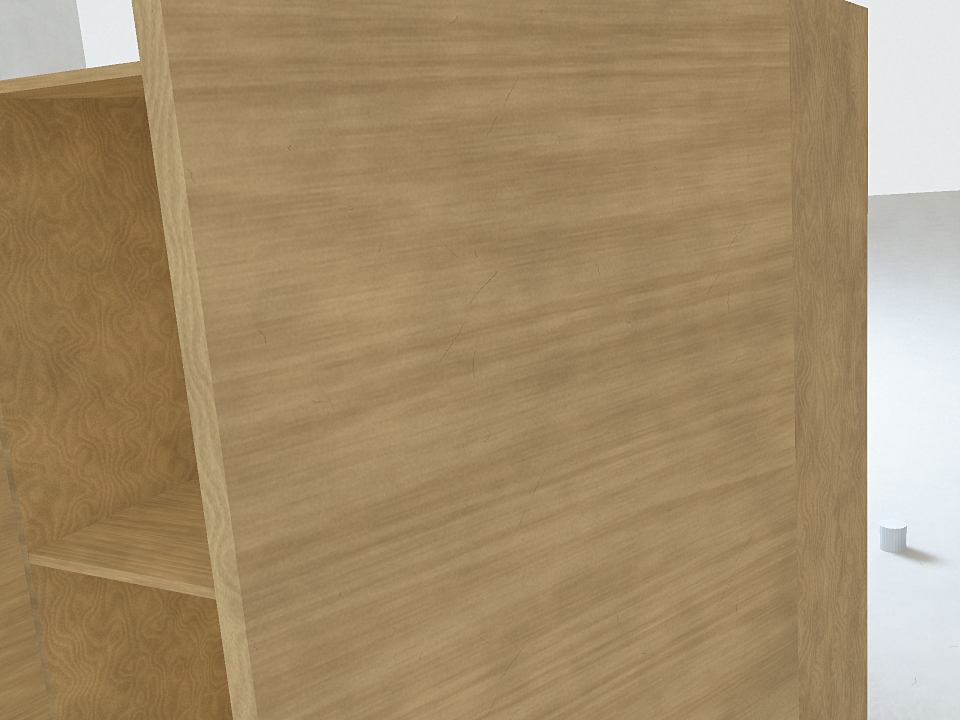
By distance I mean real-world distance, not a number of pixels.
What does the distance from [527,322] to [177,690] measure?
53.6cm

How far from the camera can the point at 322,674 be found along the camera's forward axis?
0.821 feet

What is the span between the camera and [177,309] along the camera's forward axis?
0.23m

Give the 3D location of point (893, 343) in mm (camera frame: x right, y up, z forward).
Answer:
(823, 33, 2103)

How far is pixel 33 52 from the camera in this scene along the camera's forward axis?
18.510ft

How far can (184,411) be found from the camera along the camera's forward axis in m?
0.71

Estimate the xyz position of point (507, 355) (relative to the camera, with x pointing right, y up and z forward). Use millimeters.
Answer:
(7, 1, 276)

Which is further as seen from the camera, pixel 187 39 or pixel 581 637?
pixel 581 637

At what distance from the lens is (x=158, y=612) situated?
69.3 cm

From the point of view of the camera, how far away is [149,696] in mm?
689

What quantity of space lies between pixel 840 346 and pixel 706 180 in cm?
19.7

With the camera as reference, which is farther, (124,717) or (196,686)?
(196,686)

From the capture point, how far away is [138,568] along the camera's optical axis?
0.57m

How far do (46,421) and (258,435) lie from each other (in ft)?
1.41

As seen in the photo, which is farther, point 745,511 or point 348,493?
point 745,511

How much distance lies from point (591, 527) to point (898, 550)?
0.95 metres

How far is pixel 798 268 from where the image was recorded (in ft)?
1.32
